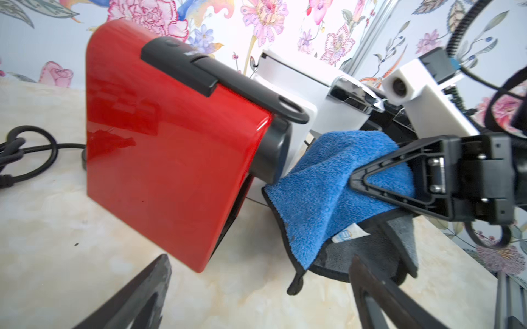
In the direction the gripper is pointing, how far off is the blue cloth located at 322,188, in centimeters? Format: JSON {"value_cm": 7.2}
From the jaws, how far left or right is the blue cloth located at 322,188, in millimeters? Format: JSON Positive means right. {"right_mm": 54}
